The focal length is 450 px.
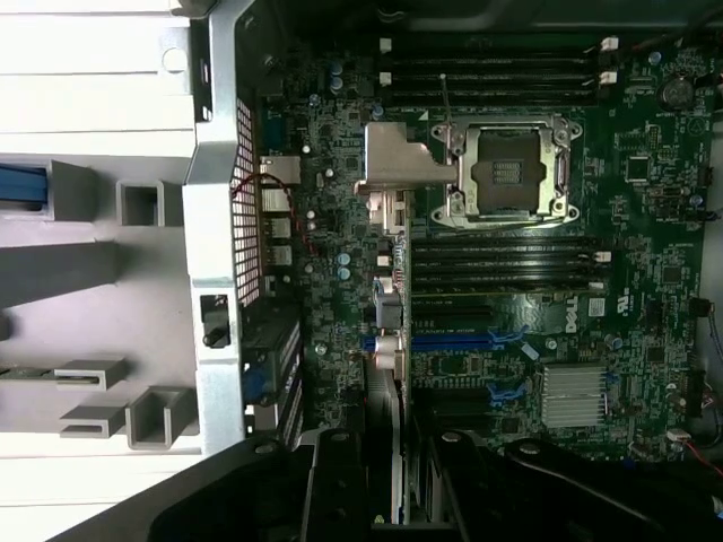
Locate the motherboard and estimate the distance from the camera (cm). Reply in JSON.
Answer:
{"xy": [644, 182], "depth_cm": 30.4}

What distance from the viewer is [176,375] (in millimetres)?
333

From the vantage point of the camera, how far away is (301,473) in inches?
3.94

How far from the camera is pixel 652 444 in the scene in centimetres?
32.8

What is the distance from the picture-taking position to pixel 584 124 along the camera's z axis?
0.299 metres

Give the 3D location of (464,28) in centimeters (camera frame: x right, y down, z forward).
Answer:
(6.8, -16.1, 28.7)

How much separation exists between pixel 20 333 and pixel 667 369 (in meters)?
0.477

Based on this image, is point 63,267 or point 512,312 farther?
point 512,312

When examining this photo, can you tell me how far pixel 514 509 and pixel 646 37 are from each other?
33.2cm

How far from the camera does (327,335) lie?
0.315 m

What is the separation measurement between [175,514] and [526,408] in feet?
0.967

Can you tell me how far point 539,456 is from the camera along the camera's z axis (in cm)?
9.9

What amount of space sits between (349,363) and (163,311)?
0.469 ft

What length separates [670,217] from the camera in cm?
30.7

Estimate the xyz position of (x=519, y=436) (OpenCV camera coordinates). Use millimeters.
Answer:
(117, 118, 326)

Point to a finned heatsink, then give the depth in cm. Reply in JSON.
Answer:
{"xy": [574, 395], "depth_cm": 31.4}

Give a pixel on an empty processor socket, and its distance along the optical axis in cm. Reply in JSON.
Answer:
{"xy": [505, 169], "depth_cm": 29.9}

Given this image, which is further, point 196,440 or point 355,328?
point 196,440

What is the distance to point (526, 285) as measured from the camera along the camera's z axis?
1.018 ft

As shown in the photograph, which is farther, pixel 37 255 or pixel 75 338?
pixel 75 338

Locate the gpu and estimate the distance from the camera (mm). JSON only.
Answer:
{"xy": [390, 451], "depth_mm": 133}
